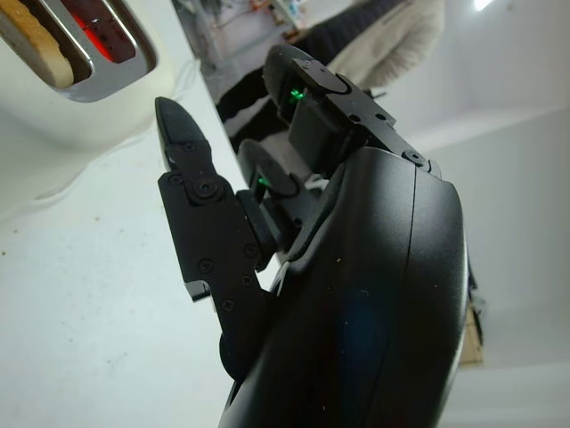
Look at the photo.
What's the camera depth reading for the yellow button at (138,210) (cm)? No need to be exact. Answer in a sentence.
No yellow button in view, so I can't say.
How much is the distance from the point at (19,283) to the toast at (32,36) (cm)? No need to be exact. Answer in a sentence.
That's roughly 19 centimeters.
